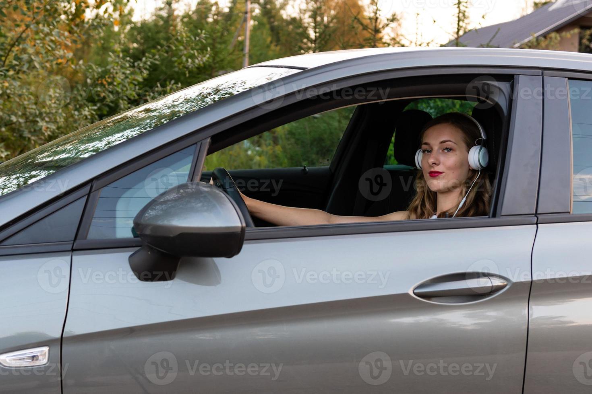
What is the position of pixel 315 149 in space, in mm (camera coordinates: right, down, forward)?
(254, -614, 7648)

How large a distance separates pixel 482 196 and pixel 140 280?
50.2 inches

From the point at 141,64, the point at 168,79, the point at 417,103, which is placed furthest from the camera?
the point at 168,79

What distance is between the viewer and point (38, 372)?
145cm

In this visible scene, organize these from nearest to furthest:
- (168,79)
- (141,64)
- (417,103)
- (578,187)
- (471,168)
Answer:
(578,187) < (471,168) < (417,103) < (141,64) < (168,79)

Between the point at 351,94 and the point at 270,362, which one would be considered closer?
the point at 270,362

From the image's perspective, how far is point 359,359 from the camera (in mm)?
1593

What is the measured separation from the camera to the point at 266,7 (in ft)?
91.4

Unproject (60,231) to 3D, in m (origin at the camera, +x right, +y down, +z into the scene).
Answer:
(-0.62, 0.09, 1.56)

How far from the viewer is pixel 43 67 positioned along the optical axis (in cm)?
588

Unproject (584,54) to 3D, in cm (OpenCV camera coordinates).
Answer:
(101, -50, 206)

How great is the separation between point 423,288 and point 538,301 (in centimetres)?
35

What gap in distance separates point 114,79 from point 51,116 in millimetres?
795

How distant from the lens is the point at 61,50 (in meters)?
5.86

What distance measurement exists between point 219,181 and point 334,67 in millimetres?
675

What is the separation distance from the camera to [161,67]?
12.5 meters

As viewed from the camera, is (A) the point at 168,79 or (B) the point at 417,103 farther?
(A) the point at 168,79

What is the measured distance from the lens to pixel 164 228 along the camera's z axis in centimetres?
145

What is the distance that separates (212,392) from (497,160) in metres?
1.33

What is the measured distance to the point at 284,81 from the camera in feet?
5.94

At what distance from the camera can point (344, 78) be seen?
1.84 m

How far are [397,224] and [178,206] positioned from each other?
2.20ft

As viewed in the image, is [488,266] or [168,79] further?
[168,79]
